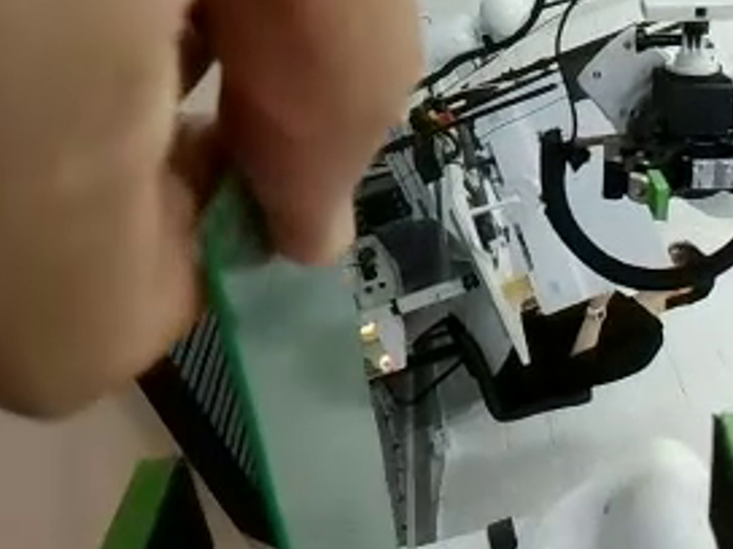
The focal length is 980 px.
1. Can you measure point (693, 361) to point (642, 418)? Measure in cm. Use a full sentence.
The segment joining point (693, 361) and point (642, 418) has a length of 36 cm.
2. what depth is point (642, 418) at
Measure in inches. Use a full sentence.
Point (642, 418) appears at a camera distance of 153 in.
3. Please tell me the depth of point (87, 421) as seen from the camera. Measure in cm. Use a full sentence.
From the viewpoint of this photo, point (87, 421) is 42 cm away.
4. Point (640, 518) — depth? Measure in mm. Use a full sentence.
Along the camera's viewing axis, point (640, 518) is 802 mm out.
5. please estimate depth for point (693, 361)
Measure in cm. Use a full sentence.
In camera coordinates, point (693, 361) has a depth of 400 cm.
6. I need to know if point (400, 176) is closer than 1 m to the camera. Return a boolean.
False
